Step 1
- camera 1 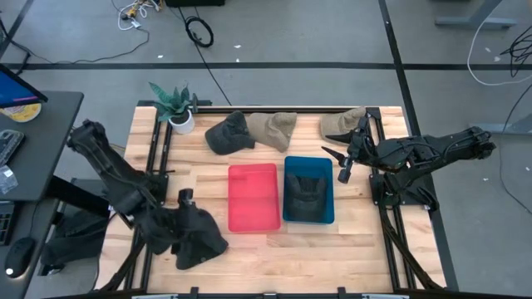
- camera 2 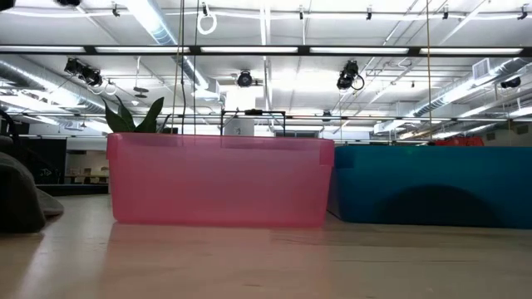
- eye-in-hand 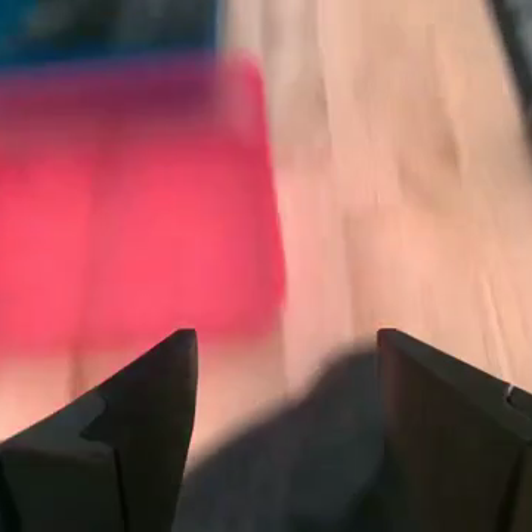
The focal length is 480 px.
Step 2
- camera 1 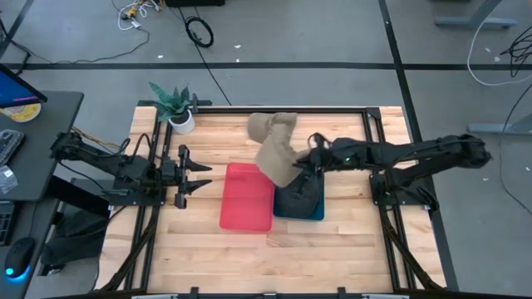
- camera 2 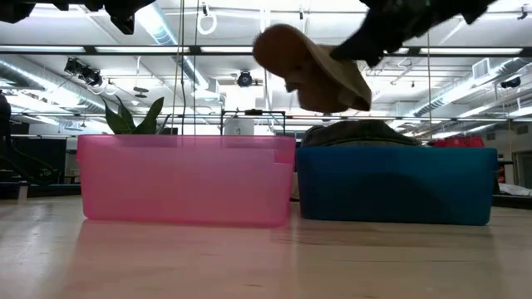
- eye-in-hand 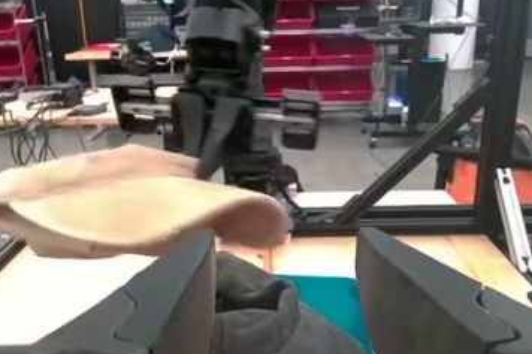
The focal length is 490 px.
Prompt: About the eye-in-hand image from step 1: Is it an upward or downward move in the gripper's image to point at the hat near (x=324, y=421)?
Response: down

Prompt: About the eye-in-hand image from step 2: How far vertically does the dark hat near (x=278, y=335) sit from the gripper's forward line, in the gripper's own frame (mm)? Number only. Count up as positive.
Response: -206

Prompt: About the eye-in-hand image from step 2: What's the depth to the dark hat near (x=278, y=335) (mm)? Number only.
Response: 395

